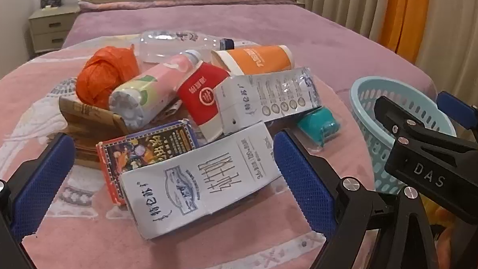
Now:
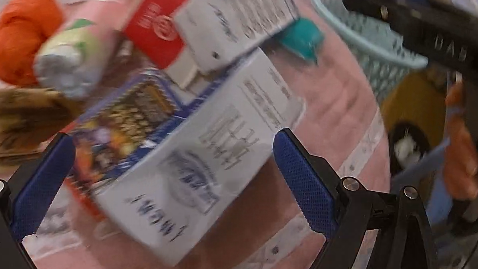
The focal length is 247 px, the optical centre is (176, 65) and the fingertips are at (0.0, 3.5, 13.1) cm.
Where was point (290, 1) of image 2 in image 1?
[314, 93]
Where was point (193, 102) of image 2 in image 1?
[202, 144]
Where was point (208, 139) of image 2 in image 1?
[204, 168]
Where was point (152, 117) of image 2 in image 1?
[176, 150]
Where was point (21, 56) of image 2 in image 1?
[101, 88]
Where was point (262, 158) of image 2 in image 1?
[239, 195]
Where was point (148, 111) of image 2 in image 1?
[175, 145]
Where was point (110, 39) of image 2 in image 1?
[167, 95]
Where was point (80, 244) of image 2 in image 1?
[92, 217]
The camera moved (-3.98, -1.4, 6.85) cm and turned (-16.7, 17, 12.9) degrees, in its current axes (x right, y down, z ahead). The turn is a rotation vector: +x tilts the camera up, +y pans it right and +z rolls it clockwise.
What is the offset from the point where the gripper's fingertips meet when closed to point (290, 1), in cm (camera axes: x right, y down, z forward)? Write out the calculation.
In image 1: (314, 93)
Lens distortion: too large to triangulate
Estimated depth ≈ 23.1 cm
Right of the camera ≈ 11.9 cm
Down from the camera ≈ -6.6 cm
From the fingertips = (right, down, depth) - fingertips = (11.9, -6.6, 23.1) - (0.0, 3.5, 13.1) = (11.9, -10.1, 10.0) cm
If I closed now, would that point be between the fingertips? no
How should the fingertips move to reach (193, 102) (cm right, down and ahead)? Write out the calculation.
In image 1: (202, 144)
Lens distortion: small
Corrected for the turn = (202, 144) rotated by (16.7, -17, -12.9) degrees = (137, 71)
Parallax in x = 137 - 193 = -56 px
Pixels from centre = 137 - 176 = -39 px
Depth = (focal length * move right - pixels from centre * move ahead) / parallax = (247 * (-3.98) - (-39) * 6.85) / (-56) = (-983.06 - (-267.15)) / (-56) = -715.91 / (-56) = 12.8 cm
Right of the camera = (x - centre x) * depth / focal length = (193 - 176) * 12.8 / 247 = 0.9 cm
Down from the camera = (y - centre y) * depth / focal length = (102 - 65) * 12.8 / 247 = 1.9 cm
From the fingertips = (right, down, depth) - fingertips = (0.9, 1.9, 12.8) - (0.0, 3.5, 13.1) = (0.9, -1.6, -0.3) cm
If I closed now, would that point be between the fingertips? maybe
